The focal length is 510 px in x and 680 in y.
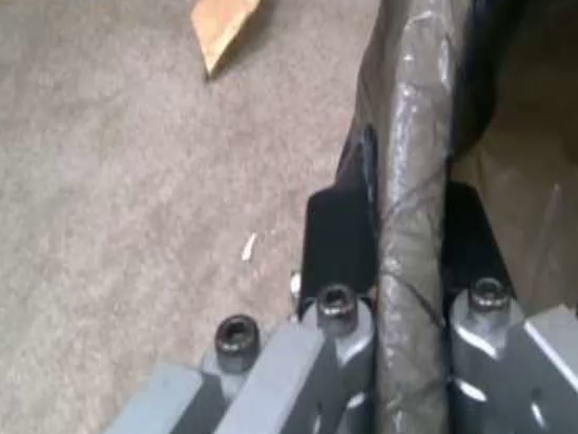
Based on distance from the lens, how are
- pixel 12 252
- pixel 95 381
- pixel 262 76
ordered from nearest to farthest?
1. pixel 95 381
2. pixel 12 252
3. pixel 262 76

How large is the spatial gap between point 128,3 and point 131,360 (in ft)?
1.731

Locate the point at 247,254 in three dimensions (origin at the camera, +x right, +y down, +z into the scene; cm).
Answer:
(-4.9, 3.3, 62.0)

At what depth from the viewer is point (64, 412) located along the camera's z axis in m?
0.543

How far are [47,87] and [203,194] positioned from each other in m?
0.309

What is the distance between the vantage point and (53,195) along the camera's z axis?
2.268 feet

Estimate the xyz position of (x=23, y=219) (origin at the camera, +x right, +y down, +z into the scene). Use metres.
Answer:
(-0.332, 0.000, 0.675)

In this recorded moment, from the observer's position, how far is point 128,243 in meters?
0.644

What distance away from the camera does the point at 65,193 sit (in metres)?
0.691

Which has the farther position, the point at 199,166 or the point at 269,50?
the point at 269,50

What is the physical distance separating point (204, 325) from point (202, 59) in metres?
0.361

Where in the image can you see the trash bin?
[425,70]

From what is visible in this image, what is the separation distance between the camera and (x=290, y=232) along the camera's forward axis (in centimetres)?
62.3

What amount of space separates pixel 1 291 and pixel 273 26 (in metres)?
0.475

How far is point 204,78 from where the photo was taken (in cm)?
78.3

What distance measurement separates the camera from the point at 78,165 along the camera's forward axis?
2.342 feet

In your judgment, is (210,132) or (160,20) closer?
(210,132)

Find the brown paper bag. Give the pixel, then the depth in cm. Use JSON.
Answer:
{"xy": [226, 9], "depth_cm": 78.8}

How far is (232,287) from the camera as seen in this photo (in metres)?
0.598
